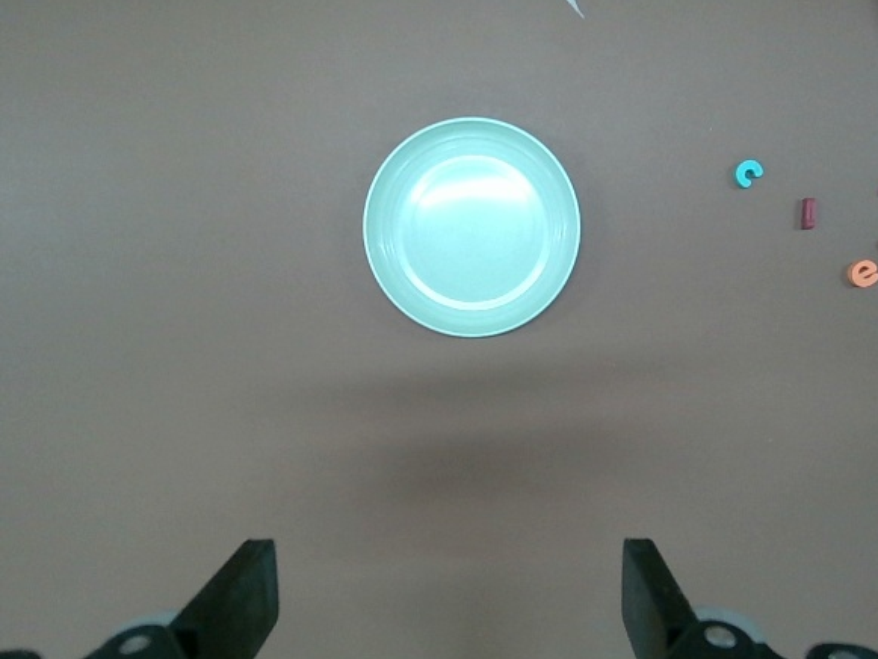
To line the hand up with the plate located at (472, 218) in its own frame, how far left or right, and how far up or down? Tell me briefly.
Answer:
Move 0.5 cm left and 13.2 cm up.
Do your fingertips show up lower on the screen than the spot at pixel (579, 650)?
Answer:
No.
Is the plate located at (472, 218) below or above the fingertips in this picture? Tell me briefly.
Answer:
The plate located at (472, 218) appears above the fingertips in the picture.
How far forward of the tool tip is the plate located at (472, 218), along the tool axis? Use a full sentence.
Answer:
Along the tool axis, the plate located at (472, 218) sits beyond the tool tip by 39.8 cm.
